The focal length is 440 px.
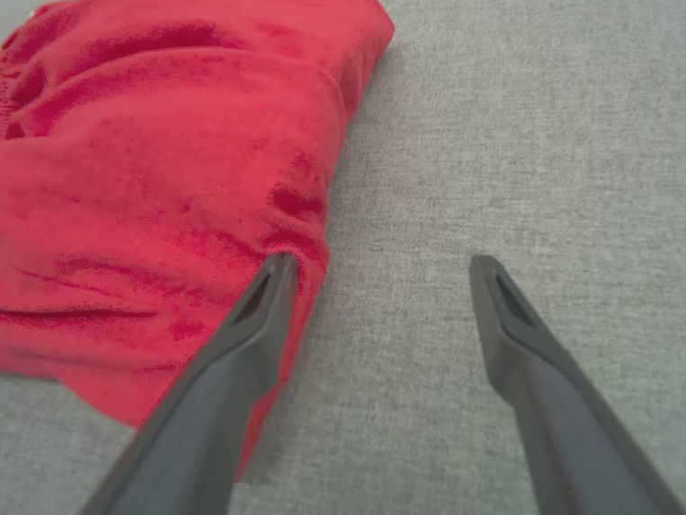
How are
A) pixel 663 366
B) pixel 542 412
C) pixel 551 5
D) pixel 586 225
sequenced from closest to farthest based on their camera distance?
1. pixel 542 412
2. pixel 663 366
3. pixel 586 225
4. pixel 551 5

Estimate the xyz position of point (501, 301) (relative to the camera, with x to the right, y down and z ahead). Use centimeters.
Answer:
(3.2, 0.9, 8.8)

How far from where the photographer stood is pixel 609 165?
0.407ft

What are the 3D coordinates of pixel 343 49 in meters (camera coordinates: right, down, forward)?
(0.000, -0.063, 0.131)

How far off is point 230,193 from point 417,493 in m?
0.08

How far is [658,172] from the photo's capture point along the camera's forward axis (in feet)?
0.39

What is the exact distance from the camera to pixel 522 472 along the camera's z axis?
0.09m

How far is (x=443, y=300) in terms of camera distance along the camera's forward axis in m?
0.12

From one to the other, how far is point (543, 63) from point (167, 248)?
0.14 m

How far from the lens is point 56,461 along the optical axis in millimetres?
124

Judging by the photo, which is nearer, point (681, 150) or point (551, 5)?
point (681, 150)

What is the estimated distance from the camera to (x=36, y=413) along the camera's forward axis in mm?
132

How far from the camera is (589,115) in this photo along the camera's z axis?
136 millimetres

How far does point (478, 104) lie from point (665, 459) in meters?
0.12

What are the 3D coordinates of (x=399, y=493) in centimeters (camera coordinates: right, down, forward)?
(1.2, 5.1, 9.8)

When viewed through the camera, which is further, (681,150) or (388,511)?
(681,150)

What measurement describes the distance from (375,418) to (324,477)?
17 mm

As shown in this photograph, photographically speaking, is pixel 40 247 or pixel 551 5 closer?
pixel 40 247

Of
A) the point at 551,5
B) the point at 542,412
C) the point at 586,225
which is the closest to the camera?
the point at 542,412

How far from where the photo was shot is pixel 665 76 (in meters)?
0.14

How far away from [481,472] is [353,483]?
1.11 inches

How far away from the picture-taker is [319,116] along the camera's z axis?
0.12 meters

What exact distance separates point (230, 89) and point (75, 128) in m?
0.04
